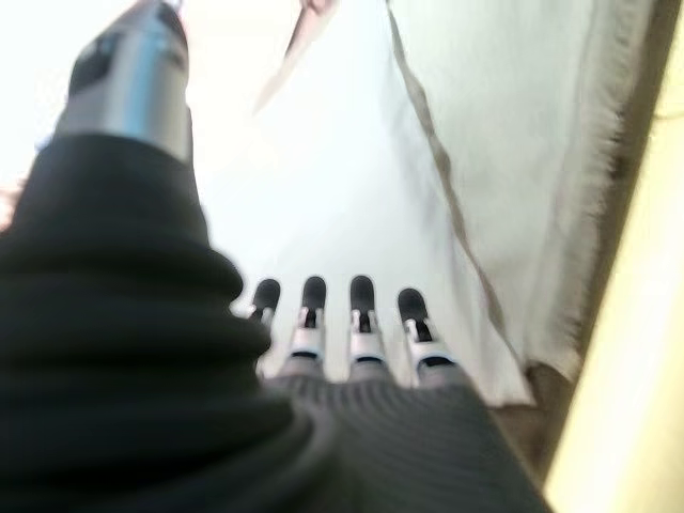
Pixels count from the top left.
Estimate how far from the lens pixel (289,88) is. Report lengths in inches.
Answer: 35.2 in, roughly.
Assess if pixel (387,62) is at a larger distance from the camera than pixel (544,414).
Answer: yes
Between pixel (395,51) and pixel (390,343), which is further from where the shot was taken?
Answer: Pixel (395,51) is the farther one.
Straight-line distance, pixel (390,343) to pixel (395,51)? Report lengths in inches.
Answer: They're about 20.2 in apart.
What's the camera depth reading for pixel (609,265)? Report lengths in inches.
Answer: Estimated at 18.5 in.
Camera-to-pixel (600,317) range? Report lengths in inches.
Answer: Roughly 18.2 in.
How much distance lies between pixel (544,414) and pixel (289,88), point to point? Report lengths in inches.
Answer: Approximately 33.6 in.
